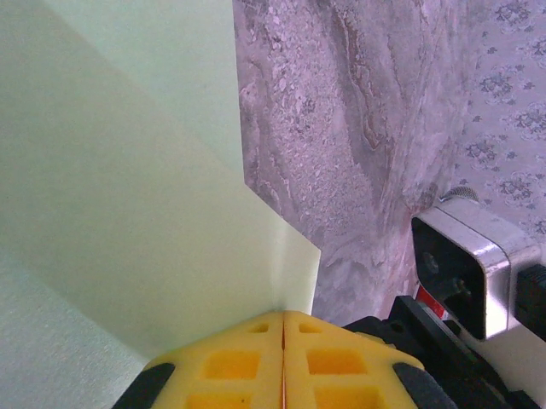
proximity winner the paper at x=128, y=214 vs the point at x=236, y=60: The paper at x=128, y=214.
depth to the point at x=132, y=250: 0.066 m.
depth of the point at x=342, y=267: 0.197 m.
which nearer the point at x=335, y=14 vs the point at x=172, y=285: The point at x=172, y=285.
